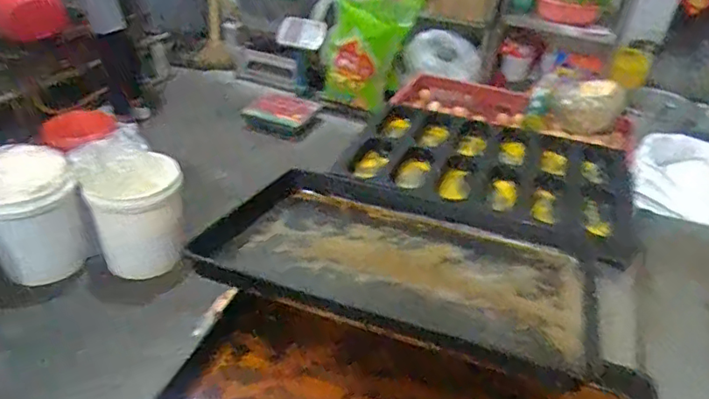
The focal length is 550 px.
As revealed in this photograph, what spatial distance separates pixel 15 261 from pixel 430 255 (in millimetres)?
1469

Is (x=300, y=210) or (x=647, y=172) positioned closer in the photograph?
(x=300, y=210)

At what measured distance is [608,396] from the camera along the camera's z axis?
0.729 meters

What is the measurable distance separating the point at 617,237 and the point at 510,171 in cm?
28.4

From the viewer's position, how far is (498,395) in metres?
0.728

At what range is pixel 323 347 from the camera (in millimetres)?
809

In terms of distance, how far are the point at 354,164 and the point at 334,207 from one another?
0.168 m

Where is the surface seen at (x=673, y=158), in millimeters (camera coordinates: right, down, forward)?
(858, -109, 1491)

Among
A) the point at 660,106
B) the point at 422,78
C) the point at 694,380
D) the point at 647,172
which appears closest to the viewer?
the point at 694,380

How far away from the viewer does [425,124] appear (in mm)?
1469

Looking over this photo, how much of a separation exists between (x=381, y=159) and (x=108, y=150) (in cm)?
90.8

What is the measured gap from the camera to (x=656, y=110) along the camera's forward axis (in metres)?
2.472

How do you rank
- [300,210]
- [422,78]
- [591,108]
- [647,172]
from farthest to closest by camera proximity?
[422,78] > [591,108] > [647,172] > [300,210]

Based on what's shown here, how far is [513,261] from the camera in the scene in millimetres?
1017

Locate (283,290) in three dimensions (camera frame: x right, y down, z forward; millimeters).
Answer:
(-104, 134, 812)

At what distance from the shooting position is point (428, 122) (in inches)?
58.06

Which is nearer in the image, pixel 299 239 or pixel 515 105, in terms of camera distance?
pixel 299 239

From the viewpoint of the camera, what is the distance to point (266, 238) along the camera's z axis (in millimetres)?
997

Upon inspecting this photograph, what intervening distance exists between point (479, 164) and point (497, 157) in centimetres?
6.5

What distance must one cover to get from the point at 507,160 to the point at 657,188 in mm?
364

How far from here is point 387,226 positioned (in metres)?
1.062

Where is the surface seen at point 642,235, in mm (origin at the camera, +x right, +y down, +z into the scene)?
(603, 76, 1159)
